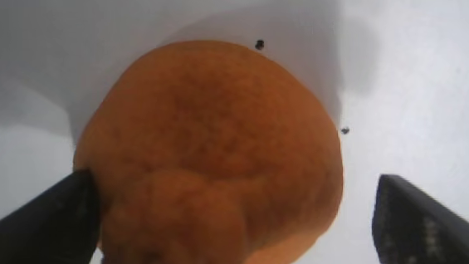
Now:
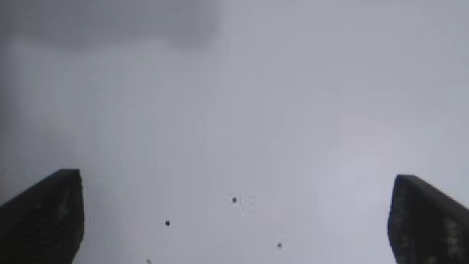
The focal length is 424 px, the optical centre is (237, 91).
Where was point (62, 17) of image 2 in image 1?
out of view
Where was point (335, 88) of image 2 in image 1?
out of view
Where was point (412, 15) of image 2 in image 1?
out of view
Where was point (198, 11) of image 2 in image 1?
out of view
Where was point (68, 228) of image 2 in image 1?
on the gripper
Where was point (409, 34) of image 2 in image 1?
out of view
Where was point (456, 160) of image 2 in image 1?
out of view
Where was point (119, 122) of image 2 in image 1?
out of view
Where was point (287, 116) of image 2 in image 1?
out of view
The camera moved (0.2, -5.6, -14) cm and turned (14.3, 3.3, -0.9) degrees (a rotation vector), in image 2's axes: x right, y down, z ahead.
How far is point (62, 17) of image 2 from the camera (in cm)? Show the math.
Same point in image 1: out of view, so can't triangulate
Depth ≈ 27.5 cm
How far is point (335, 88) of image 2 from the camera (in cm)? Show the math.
Same point in image 1: out of view, so can't triangulate
Depth ≈ 28.2 cm
